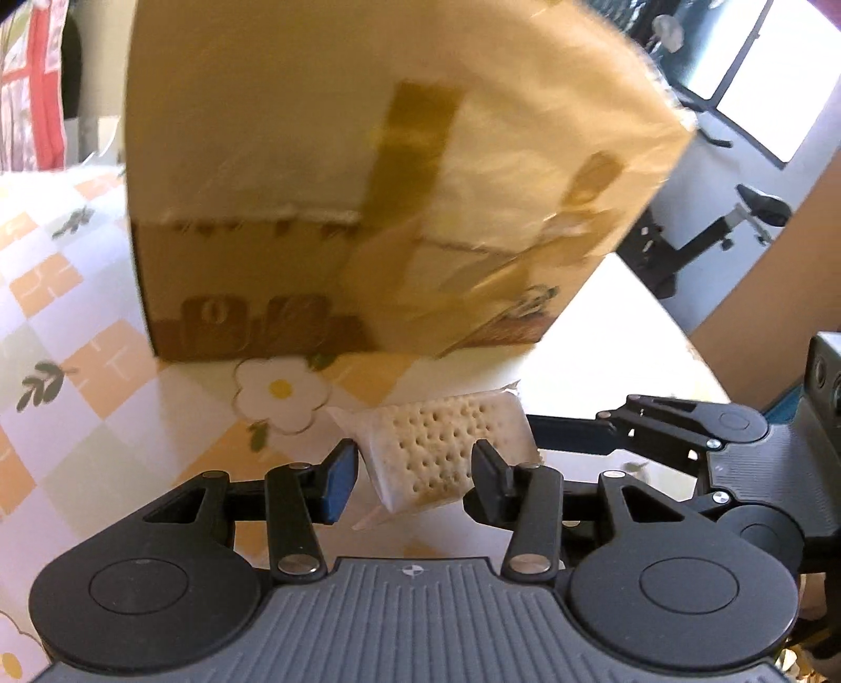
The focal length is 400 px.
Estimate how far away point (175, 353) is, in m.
0.18
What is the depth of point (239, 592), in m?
0.05
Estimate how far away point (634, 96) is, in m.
0.14
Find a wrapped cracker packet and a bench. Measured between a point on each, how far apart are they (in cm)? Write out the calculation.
Wrapped cracker packet: at (439, 447), depth ≈ 16.3 cm
Bench: at (95, 337), depth ≈ 17.7 cm
Gap across the image ≈ 20.5 cm
Depth gap = 17.7 − 16.3 = 1.4 cm
Total distance = √(gap across the image² + depth gap²) = √(20.5² + 1.4²) = 20.5 cm
